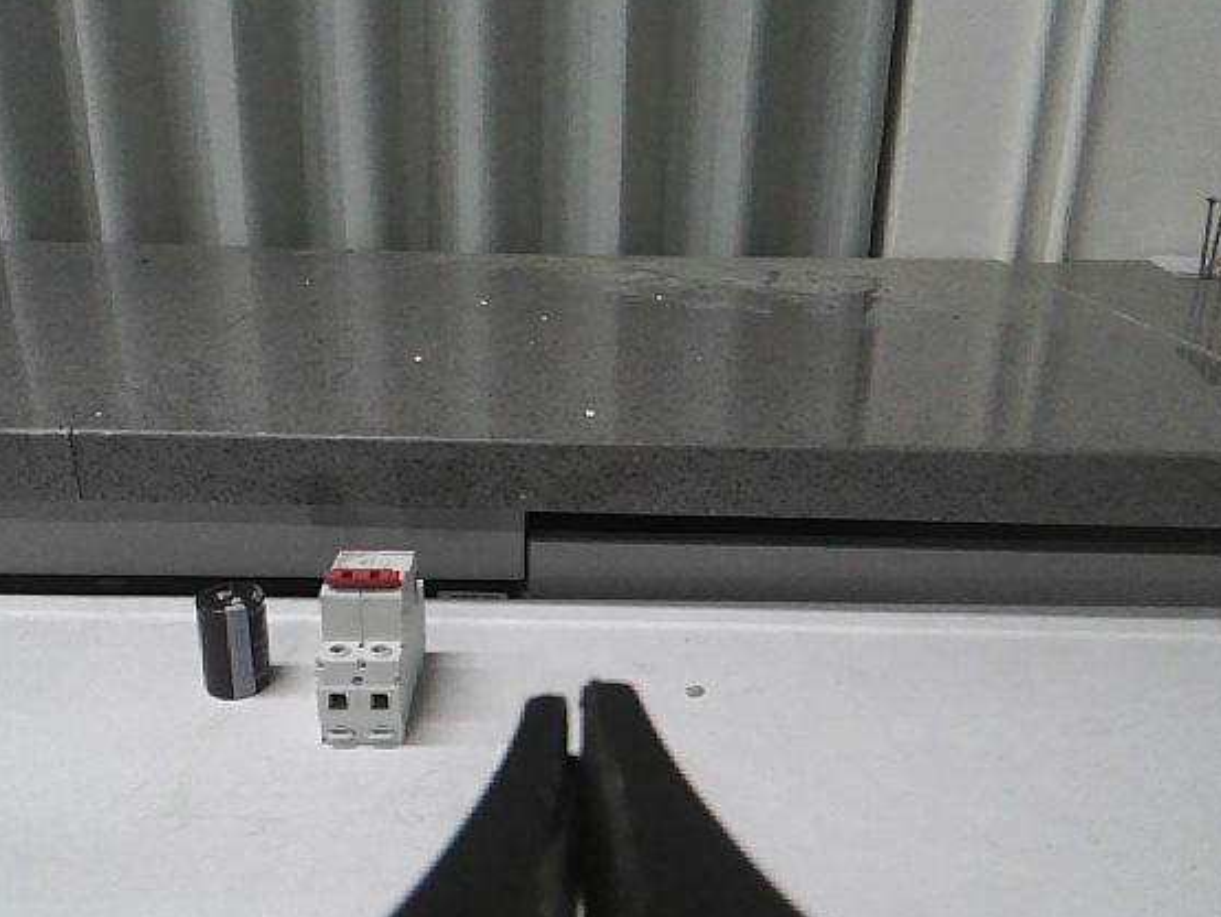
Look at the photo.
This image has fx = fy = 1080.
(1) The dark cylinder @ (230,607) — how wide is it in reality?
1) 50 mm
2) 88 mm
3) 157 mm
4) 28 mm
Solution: 4) 28 mm
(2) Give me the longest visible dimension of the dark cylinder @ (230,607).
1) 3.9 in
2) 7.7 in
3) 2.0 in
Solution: 3) 2.0 in
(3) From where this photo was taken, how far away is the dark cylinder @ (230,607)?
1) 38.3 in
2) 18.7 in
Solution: 2) 18.7 in
